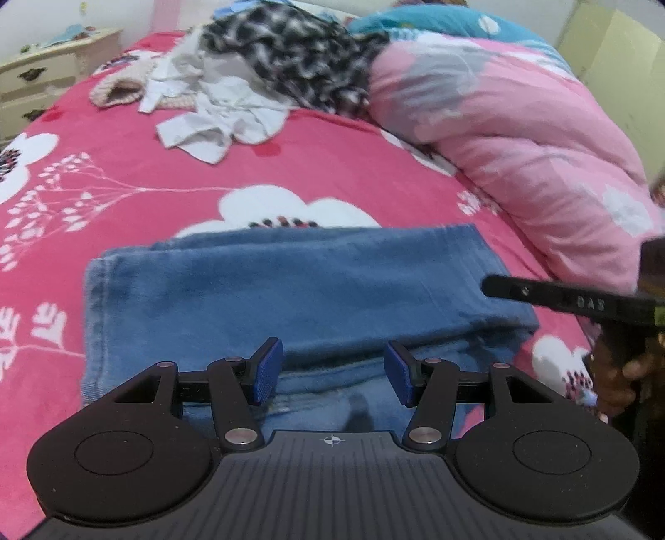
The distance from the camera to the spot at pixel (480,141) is 48.4 centimetres.
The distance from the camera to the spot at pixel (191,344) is 19.6 centimetres.
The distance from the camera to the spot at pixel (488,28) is 51.4 centimetres.
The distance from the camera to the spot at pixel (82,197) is 26.5 centimetres.
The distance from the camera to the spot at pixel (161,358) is 18.5 centimetres.
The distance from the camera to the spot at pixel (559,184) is 39.0 centimetres.
